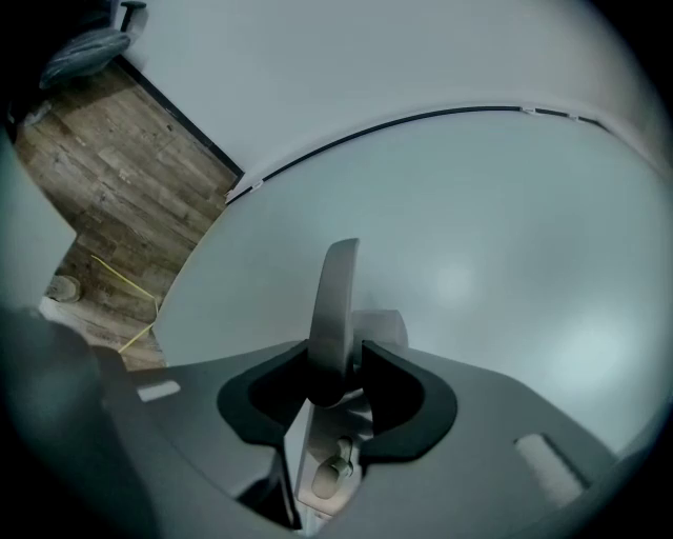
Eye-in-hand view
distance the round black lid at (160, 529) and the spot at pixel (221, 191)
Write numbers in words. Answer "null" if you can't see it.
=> null
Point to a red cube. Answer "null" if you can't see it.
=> null
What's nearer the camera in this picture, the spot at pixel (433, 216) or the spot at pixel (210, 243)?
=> the spot at pixel (433, 216)
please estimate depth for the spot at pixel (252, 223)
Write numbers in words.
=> sixty centimetres
